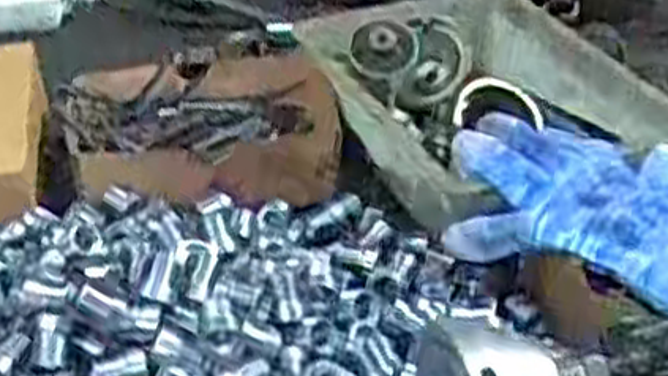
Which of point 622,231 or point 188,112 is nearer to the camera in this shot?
point 622,231

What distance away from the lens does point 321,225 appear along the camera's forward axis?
2.292 feet

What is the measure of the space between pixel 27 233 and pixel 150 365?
191 mm

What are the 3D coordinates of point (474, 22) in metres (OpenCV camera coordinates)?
(0.106, -0.125, 0.901)

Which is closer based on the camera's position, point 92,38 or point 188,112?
point 188,112

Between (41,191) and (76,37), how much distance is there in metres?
0.370

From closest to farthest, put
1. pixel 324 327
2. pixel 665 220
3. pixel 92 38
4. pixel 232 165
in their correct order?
pixel 324 327 → pixel 665 220 → pixel 232 165 → pixel 92 38

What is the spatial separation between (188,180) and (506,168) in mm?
209

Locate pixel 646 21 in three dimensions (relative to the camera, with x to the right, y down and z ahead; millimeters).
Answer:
(274, -146, 1046)

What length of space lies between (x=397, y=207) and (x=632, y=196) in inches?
7.13

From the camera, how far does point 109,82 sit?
2.662 feet

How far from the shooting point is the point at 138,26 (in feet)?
3.387

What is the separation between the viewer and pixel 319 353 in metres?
0.561

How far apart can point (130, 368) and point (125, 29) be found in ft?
1.849

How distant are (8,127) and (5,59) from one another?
9.2 cm

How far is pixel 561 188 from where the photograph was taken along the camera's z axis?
0.651 meters

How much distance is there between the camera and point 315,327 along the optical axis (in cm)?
57.1

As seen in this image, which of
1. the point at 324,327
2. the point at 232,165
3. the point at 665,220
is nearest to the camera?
the point at 324,327

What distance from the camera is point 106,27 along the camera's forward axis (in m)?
1.040

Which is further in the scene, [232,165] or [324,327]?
[232,165]

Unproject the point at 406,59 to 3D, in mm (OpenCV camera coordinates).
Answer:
(50, -89, 823)

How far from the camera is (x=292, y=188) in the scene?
74.9cm

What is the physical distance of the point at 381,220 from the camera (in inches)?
27.00
